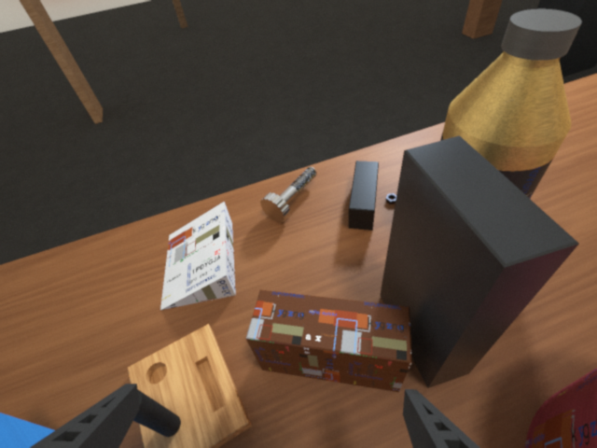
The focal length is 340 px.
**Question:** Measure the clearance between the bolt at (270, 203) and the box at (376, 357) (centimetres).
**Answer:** 10

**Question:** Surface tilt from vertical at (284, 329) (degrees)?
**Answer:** 90

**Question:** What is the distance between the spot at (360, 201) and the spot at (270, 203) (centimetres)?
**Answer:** 8

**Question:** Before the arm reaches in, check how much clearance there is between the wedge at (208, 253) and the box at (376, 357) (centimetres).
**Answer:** 4

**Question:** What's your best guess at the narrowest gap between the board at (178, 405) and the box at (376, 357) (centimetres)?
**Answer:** 2

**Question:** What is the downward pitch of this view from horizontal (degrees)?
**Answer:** 48

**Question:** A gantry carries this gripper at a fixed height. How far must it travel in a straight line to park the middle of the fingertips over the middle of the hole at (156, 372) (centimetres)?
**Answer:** 11

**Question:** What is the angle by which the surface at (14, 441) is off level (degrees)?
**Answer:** 90

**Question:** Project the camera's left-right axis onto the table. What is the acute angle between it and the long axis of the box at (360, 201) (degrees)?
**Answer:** 78

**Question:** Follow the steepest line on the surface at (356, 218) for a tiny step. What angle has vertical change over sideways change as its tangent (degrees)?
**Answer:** 90

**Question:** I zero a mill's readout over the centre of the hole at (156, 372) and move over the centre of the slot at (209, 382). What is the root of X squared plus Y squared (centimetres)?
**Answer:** 4

